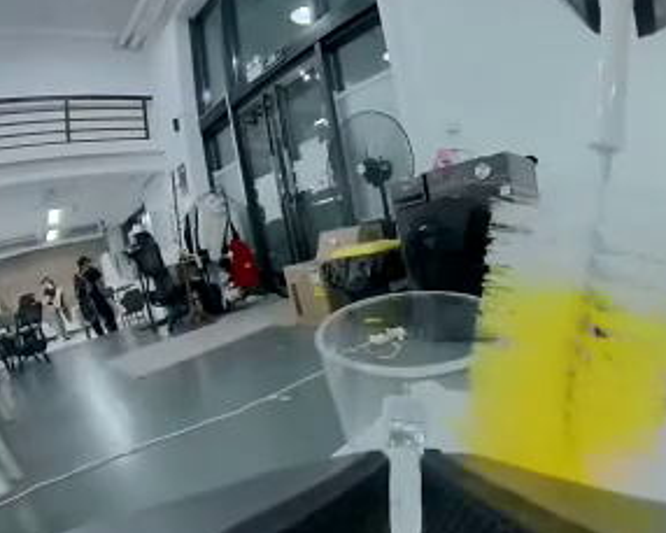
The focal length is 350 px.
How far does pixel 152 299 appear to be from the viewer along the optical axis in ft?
12.930

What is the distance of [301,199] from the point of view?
3.769 m

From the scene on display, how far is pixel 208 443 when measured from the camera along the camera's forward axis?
1223 millimetres

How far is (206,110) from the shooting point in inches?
190.63

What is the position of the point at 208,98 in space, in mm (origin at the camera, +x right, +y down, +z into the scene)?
(-1815, -2372, 4764)

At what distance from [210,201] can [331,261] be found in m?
2.686

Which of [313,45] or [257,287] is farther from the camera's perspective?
[257,287]

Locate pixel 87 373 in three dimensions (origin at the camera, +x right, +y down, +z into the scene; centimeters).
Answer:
(-207.0, 85.5, 264.3)

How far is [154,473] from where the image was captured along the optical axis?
1.066m

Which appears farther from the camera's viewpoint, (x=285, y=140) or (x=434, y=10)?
(x=285, y=140)

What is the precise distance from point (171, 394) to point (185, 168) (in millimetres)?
3927

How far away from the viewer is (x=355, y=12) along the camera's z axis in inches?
107.49

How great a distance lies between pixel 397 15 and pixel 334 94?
1066 mm

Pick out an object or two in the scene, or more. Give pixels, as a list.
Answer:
- clear plastic cup (401, 352)

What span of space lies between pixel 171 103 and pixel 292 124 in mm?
2500

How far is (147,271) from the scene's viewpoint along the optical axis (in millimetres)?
3868

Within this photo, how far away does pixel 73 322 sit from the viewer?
18.419ft

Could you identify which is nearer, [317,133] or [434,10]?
[434,10]
